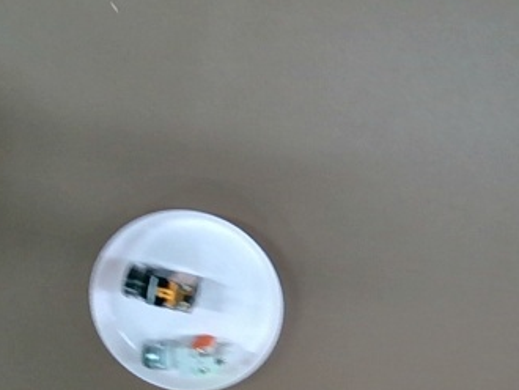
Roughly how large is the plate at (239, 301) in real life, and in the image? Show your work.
Actual span ≈ 18.7 cm
Edge pixels: (117, 232), (255, 370)
Apparent span = √((255 - 117)² + (370 - 232)²) = 195 px
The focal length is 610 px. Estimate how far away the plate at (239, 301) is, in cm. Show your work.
Distance from the camera = focal length · actual span / apparent span = 610 · 18.7 / 195 = 58.5 cm
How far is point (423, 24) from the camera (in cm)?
54.5
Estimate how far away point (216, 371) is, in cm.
60.0
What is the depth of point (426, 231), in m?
0.594
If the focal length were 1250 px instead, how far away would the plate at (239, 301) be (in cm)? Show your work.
Distance from the camera = focal length · actual span / apparent span = 1250 · 18.7 / 195 = 119.9 cm
